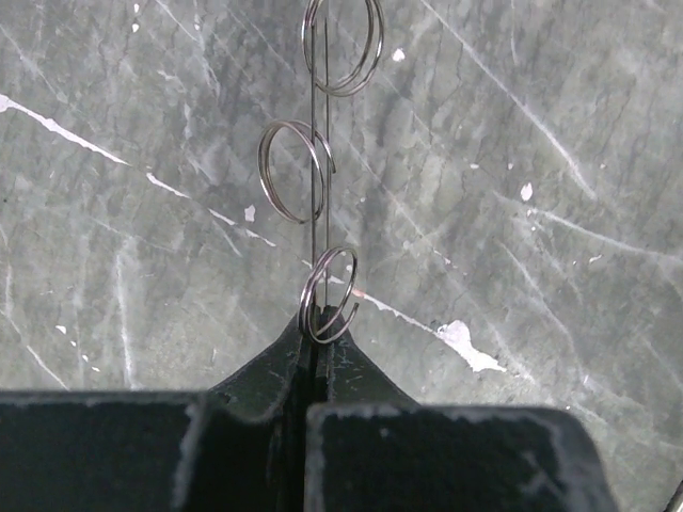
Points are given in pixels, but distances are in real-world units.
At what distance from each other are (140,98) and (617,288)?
0.268m

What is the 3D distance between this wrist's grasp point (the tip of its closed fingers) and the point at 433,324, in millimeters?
103

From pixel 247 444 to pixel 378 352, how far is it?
7.90 inches

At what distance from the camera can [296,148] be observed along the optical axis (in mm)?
243

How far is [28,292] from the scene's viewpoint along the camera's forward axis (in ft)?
0.862

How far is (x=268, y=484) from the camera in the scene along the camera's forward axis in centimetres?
5.5

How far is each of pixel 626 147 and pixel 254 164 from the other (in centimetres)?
18.7

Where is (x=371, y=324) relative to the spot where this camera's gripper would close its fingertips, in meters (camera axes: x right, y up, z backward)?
(0.022, -0.017, -0.091)

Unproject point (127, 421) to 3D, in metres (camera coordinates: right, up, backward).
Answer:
(-0.015, -0.012, -0.033)

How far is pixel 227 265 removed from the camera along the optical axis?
24.8 cm

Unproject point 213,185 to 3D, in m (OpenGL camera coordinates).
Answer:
(-0.069, 0.038, -0.248)

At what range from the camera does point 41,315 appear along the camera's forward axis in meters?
0.262

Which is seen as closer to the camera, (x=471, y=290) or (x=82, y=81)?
(x=471, y=290)

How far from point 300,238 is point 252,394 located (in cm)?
16.8

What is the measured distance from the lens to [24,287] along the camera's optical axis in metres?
0.263

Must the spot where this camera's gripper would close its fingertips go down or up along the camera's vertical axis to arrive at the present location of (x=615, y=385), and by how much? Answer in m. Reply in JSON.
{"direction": "down", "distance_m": 0.046}

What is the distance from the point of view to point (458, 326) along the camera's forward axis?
235 mm

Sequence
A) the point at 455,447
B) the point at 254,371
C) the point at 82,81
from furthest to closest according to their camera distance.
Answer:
the point at 82,81
the point at 254,371
the point at 455,447

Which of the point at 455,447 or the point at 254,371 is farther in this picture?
the point at 254,371

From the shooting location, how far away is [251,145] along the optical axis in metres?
0.246

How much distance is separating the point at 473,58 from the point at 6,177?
0.267 metres

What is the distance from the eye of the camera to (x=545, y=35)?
8.94 inches

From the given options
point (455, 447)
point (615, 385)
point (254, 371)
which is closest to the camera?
point (455, 447)

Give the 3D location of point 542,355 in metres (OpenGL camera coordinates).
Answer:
(0.101, -0.050, -0.230)

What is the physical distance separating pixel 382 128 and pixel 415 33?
51 mm

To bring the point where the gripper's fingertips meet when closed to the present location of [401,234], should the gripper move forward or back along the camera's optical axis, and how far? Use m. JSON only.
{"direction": "forward", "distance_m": 0.088}

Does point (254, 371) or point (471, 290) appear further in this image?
point (471, 290)
